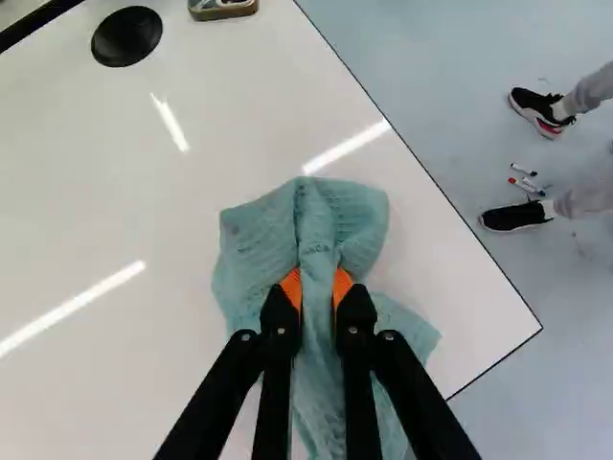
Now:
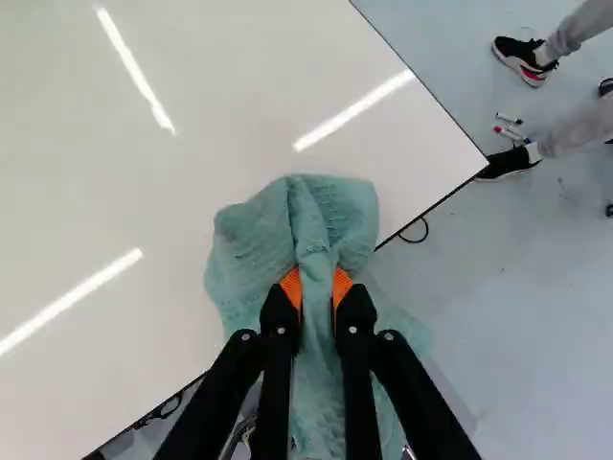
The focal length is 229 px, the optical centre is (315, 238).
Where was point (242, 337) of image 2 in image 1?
on the gripper
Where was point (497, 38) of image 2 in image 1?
[514, 89]
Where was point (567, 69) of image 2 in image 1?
[584, 125]
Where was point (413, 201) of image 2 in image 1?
[460, 368]
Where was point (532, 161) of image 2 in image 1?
[546, 217]
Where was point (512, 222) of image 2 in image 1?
[526, 277]
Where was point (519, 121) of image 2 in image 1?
[534, 173]
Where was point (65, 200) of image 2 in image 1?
[87, 338]
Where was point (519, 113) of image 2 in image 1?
[534, 165]
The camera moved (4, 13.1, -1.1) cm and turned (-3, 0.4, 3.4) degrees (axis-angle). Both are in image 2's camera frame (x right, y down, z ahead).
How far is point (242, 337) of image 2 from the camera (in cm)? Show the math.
In image 1: it moves with the camera, so can't triangulate
Depth by eye ~ 12.4 cm
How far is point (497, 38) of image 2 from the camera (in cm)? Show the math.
In image 1: (514, 89)
Lens distortion: too large to triangulate
Depth by eye ~ 107.8 cm
